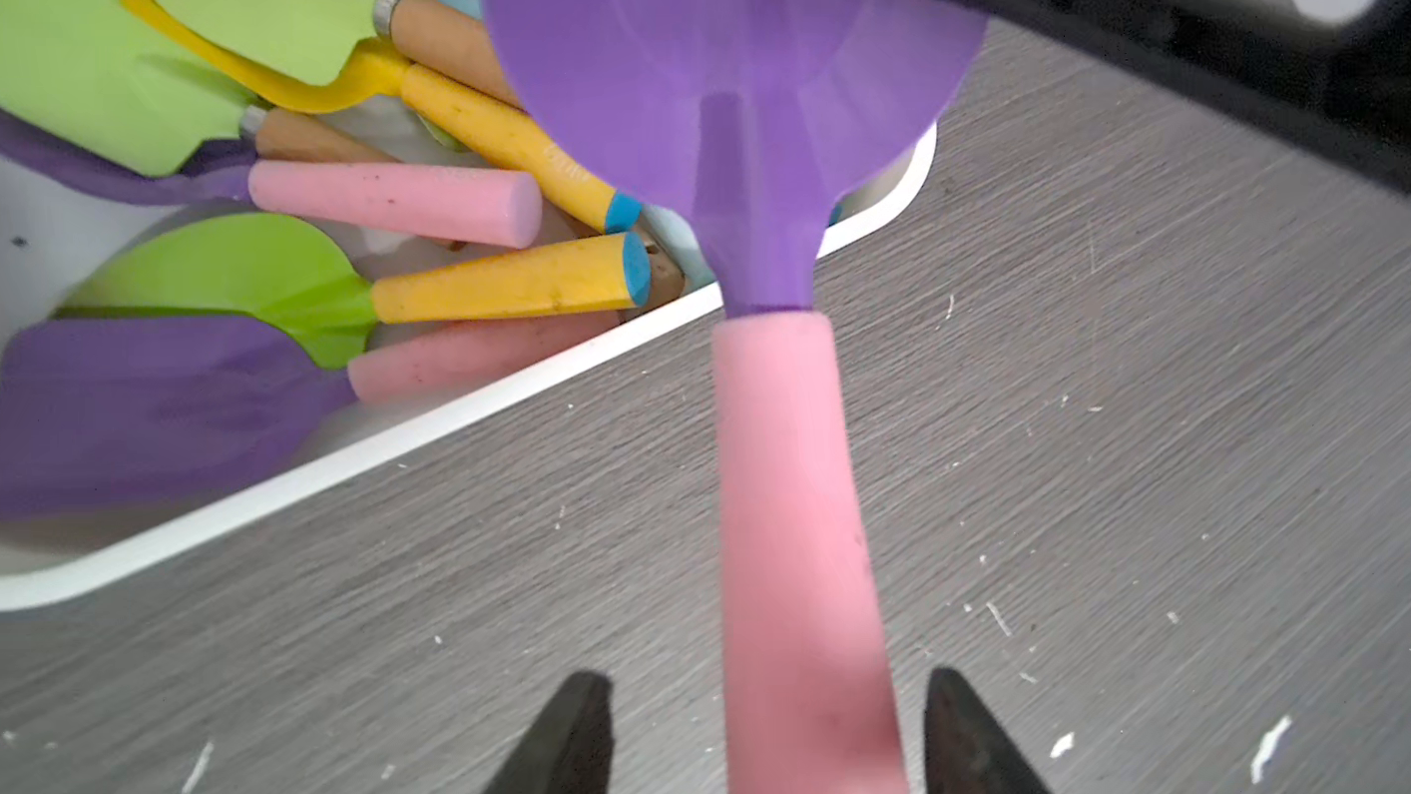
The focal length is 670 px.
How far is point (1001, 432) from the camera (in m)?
0.327
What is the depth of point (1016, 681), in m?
0.302
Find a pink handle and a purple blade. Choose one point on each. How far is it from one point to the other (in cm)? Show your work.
Pink handle: at (430, 201), depth ≈ 22.4 cm
Purple blade: at (171, 404), depth ≈ 22.7 cm
Offset in the image plane ≈ 11.1 cm
Depth offset = 22.7 - 22.4 = 0.3 cm
Distance = sqrt(offset in the image plane^2 + depth offset^2) = sqrt(11.1^2 + 0.3^2) = 11.1 cm
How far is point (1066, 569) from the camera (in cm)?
31.9
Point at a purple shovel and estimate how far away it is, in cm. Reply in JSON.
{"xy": [709, 55], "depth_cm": 10.6}
